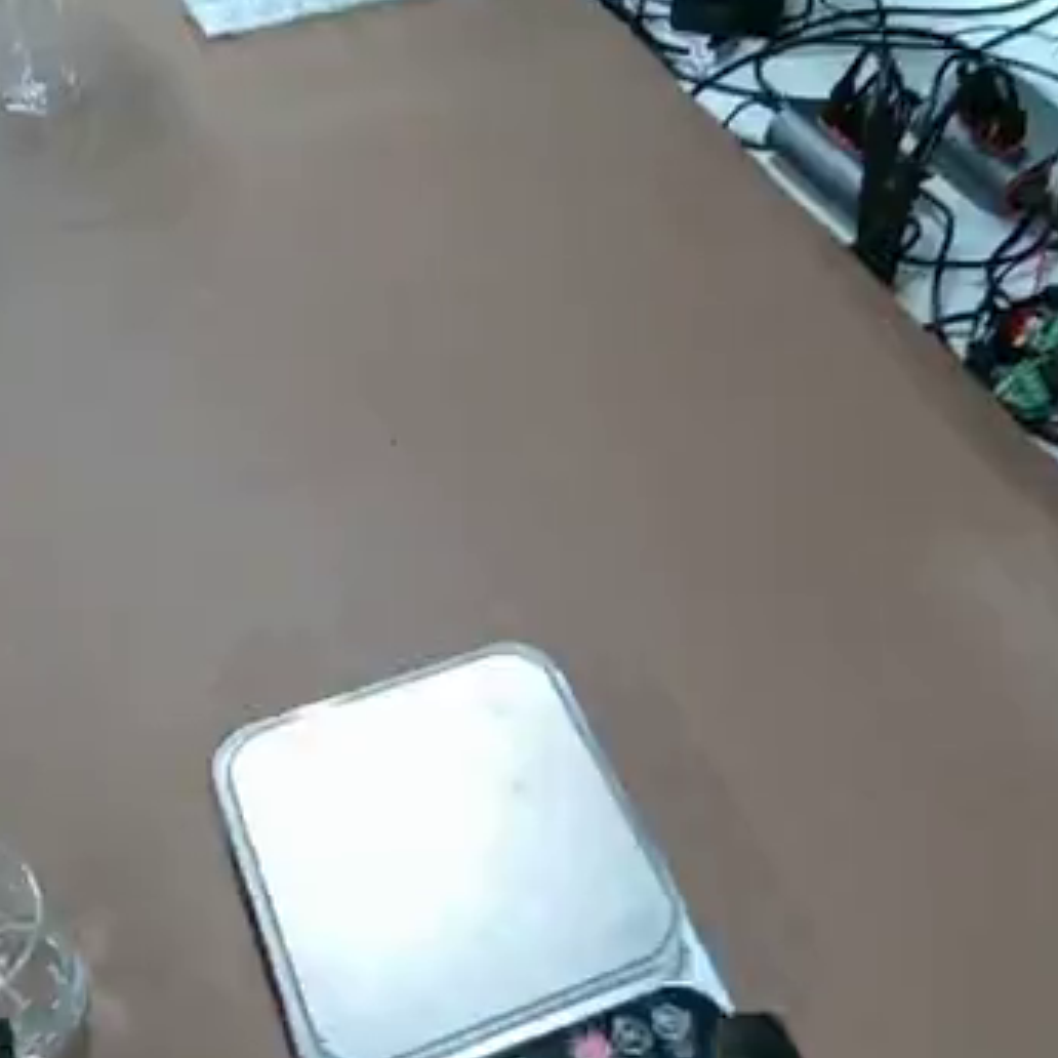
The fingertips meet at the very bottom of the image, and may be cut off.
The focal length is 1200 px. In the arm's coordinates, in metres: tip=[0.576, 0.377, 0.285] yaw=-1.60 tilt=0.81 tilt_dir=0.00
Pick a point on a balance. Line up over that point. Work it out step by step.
Balance: pixel (496, 985)
Spot straight below the gripper: below the picture
Error right in the picture ≈ 0.019 m
Error up in the picture ≈ 0.103 m
Picture right, in the arm's axes = (cos(yaw), sin(yaw)) = (cos(-1.60), sin(-1.60)) = (-0.029, -1.000)
Picture up, in the arm's axes = (-sin(yaw), cos(yaw)) = (1.000, -0.029)
Move = error right × picture right + error up × picture up = 0.019 × (-0.029, -1.000) + 0.103 × (1.000, -0.029) = (0.102, -0.022) m
Goal = tip + move = (0.576, 0.377) + (0.102, -0.022) = (0.678, 0.355) m
Length of the move = √(0.102² + (-0.022)²) = 0.104 m
Lined up before the move (within 0.02 m)? 0.104 ≥ 0.02, so no
